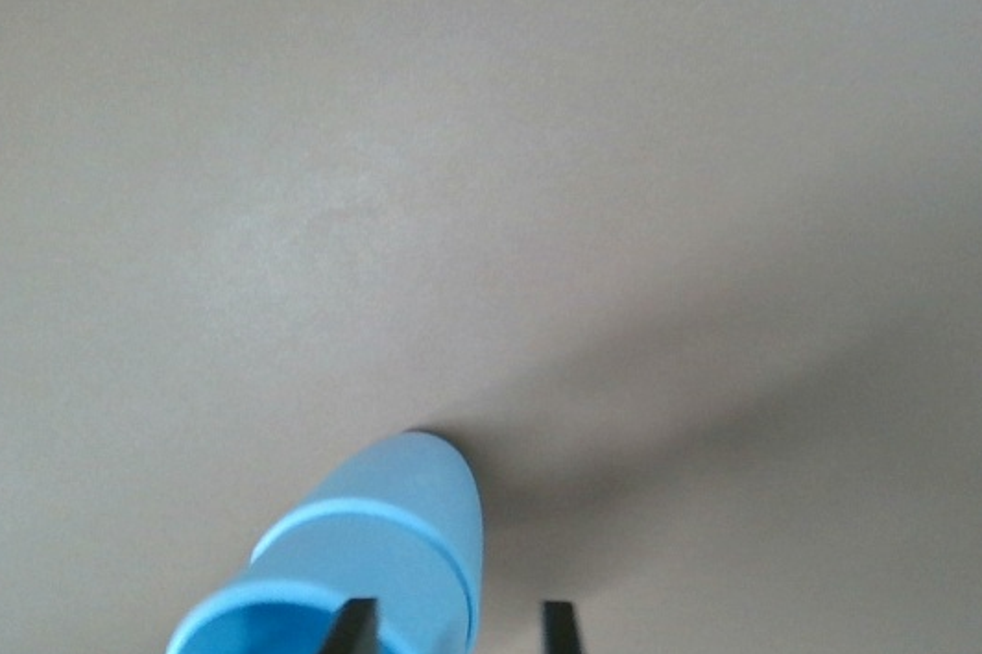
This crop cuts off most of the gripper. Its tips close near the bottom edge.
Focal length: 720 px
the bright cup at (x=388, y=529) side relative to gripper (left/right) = Left.
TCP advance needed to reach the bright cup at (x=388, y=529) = 5 cm.
